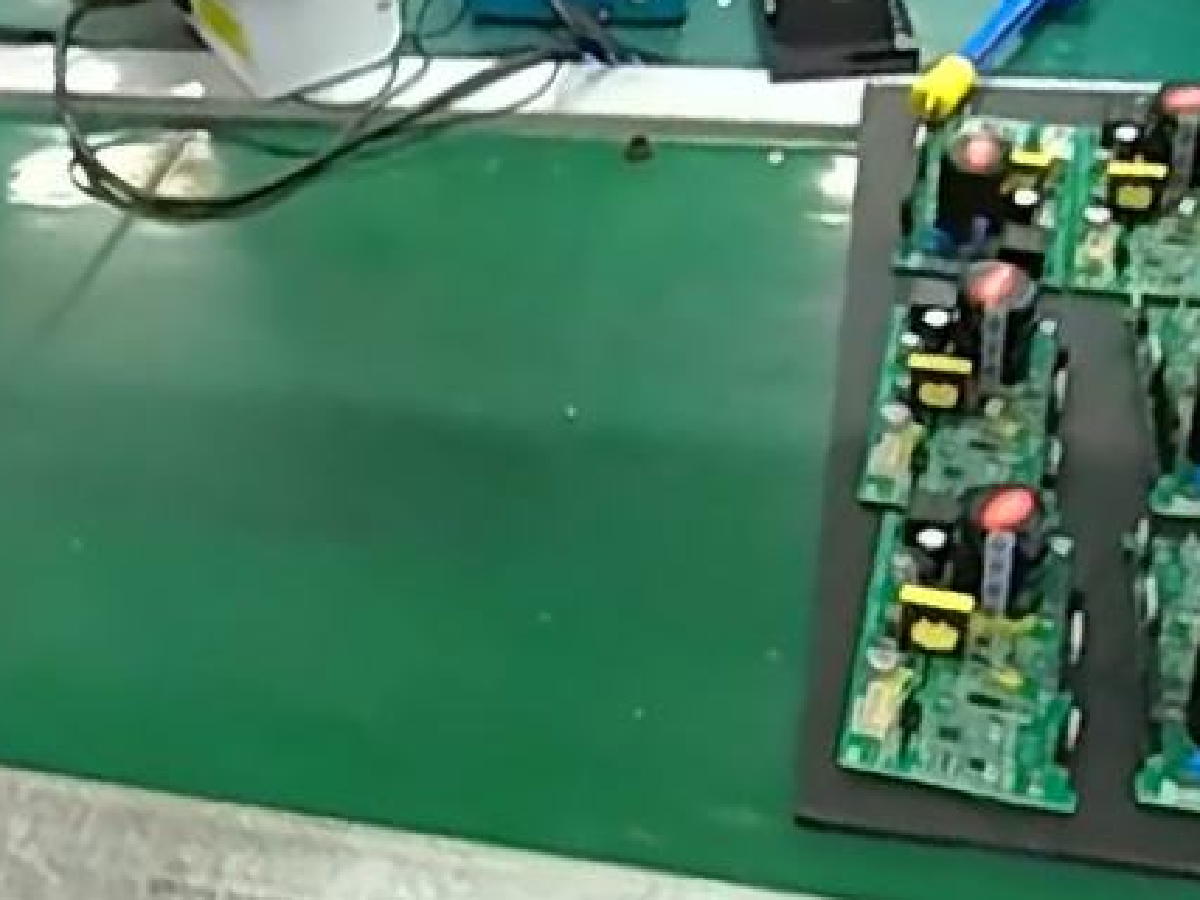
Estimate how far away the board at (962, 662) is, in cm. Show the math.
Edges: (1037, 492), (1037, 807)
Real span ≈ 10.2 cm
Apparent span = 807 - 492 = 315 px
Focal length ≈ 1660 px
Distance = focal length * real span / apparent span = 1660 * 10.2 / 315 = 53.8 cm
